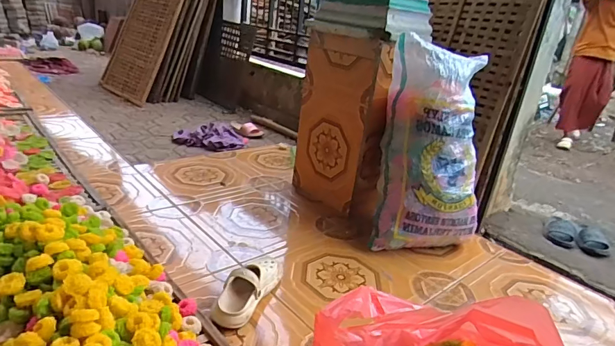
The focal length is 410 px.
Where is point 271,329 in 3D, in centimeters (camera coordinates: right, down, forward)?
(-8.2, 35.4, 93.1)

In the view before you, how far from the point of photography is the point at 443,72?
3.993 feet

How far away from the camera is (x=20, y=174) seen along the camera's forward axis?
4.741ft

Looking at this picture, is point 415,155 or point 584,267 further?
point 584,267

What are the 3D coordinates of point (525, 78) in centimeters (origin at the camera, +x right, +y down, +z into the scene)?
(77.2, -33.3, 145.5)

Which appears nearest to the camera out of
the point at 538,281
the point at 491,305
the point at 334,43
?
the point at 491,305

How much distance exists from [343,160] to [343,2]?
52.8cm

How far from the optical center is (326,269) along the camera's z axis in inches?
46.23

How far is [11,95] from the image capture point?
2.369m

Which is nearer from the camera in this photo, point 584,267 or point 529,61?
point 529,61

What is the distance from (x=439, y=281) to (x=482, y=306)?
505 mm

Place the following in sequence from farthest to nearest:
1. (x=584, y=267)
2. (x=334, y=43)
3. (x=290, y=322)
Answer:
1. (x=584, y=267)
2. (x=334, y=43)
3. (x=290, y=322)

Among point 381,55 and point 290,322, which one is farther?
point 381,55

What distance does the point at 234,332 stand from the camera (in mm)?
899

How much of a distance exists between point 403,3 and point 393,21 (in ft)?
0.260

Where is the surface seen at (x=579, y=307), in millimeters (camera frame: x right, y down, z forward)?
(740, 366, 1120)

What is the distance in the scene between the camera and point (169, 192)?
1513 mm

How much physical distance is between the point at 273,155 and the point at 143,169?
0.594 meters

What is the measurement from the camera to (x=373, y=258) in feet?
4.030

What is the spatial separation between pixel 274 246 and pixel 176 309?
424mm

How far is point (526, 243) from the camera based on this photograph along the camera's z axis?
1793mm

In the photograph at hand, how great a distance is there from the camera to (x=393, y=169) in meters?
1.271

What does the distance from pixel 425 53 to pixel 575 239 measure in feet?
3.837
